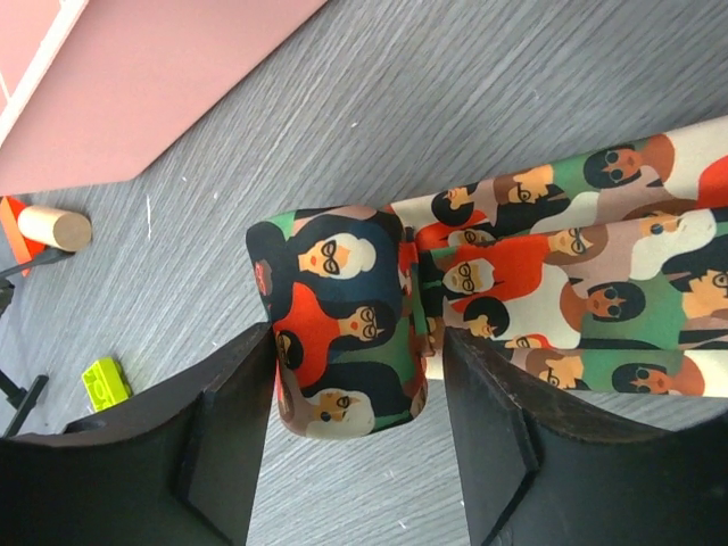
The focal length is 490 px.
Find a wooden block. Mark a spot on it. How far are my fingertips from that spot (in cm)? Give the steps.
Where the fingertips would meet: at (355, 334), depth: about 14.9 cm
Wooden block: at (52, 226), depth: about 29.3 cm
Forward = object depth - fingertip depth = 29.3 - 14.9 = 14.4 cm
Right of the fingertips: about -18.5 cm
Down from the fingertips: about -4.7 cm
Straight-line distance = sqrt(forward^2 + right^2 + down^2) = sqrt(14.4^2 + (-18.5)^2 + (-4.7)^2) = 23.9 cm
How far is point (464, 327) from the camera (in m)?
0.154
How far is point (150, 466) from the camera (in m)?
0.064
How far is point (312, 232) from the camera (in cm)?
12.7
